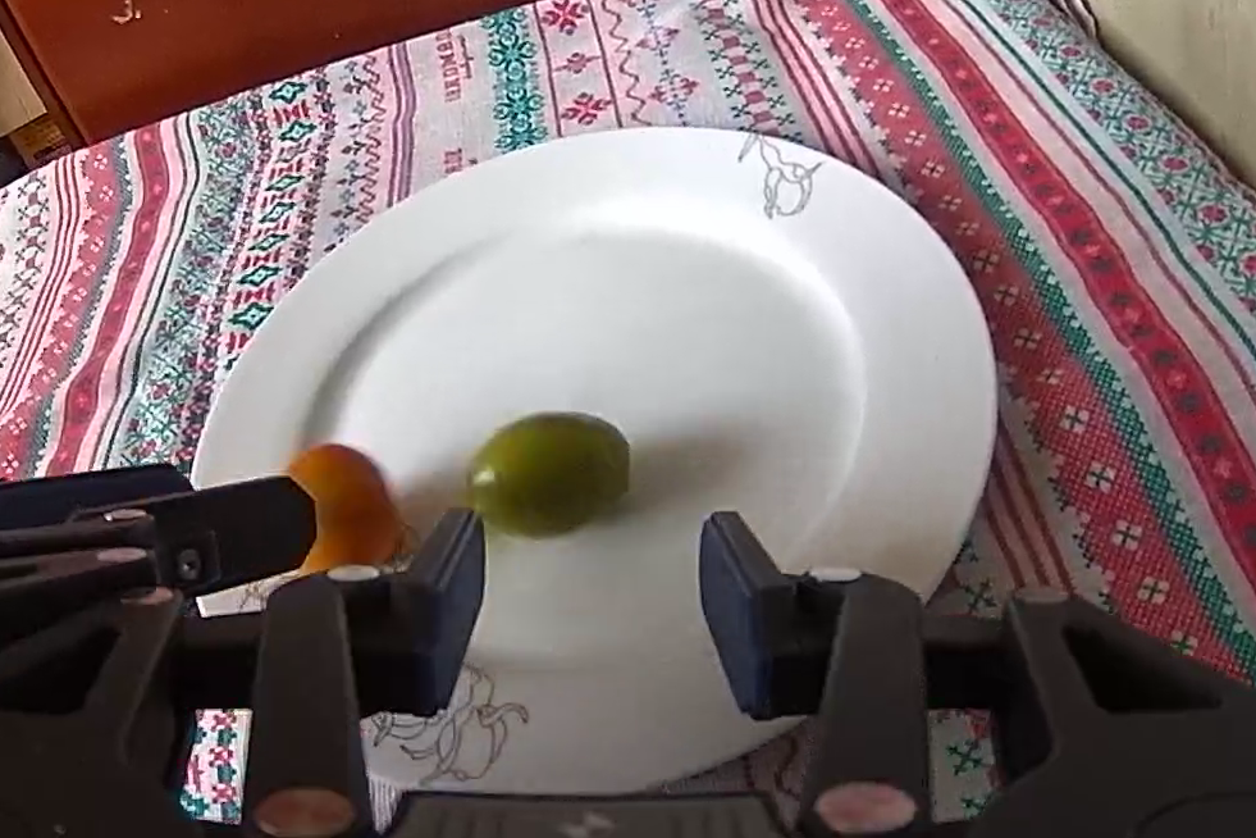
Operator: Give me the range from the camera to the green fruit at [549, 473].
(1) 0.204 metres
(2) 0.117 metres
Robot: 1
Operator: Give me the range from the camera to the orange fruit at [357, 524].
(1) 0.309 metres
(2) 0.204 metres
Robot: 2
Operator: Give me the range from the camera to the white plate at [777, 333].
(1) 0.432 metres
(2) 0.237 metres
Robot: 2
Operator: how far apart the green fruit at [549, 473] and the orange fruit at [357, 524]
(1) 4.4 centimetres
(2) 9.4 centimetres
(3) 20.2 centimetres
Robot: 1
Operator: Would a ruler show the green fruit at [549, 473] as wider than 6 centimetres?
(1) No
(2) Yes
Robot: 1
